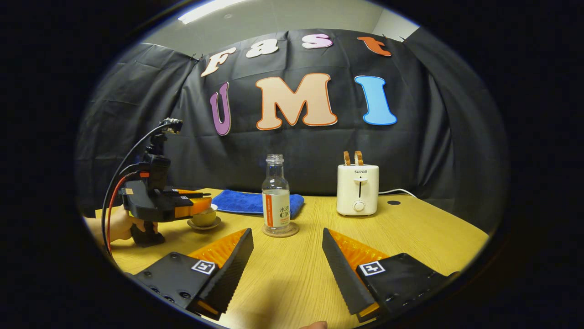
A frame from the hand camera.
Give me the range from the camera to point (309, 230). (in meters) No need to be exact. 0.31 meters or so.
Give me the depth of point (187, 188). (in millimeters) The depth is 706 millimeters.
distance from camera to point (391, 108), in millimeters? Roughly 441 millimeters.
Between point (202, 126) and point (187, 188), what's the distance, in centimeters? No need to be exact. Around 47 centimeters, point to point.
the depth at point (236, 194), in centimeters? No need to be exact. About 53 centimeters.
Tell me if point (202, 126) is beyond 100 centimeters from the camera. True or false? False
